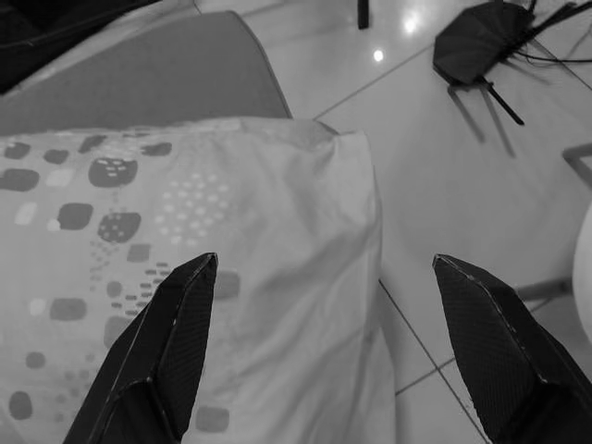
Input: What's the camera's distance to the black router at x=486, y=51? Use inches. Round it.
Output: About 31 inches
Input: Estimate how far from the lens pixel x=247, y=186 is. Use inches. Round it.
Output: About 10 inches
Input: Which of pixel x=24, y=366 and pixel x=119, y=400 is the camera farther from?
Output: Pixel x=24, y=366
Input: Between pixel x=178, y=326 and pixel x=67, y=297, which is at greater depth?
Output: Pixel x=67, y=297
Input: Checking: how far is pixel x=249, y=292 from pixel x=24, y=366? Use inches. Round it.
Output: About 6 inches
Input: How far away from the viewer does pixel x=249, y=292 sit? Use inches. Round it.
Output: About 9 inches
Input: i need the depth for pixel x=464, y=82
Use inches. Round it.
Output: About 31 inches
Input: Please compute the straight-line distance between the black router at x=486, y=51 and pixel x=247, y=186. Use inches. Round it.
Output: About 30 inches
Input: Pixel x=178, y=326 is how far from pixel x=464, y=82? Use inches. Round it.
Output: About 34 inches
